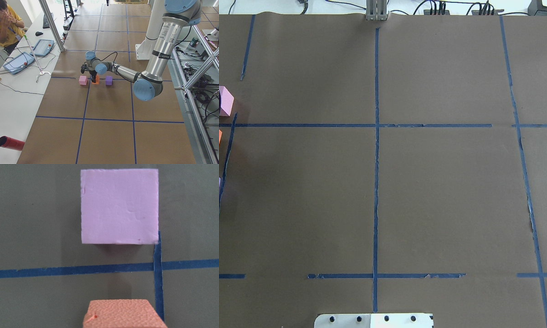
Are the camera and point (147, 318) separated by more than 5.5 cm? Yep
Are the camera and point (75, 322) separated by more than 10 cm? Yep
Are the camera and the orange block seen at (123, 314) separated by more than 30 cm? Nope
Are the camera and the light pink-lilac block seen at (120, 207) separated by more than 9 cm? Yep
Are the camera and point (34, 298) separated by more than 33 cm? Nope
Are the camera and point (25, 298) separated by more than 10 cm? Yep
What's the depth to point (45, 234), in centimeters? 18.8
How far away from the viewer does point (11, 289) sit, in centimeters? 19.0
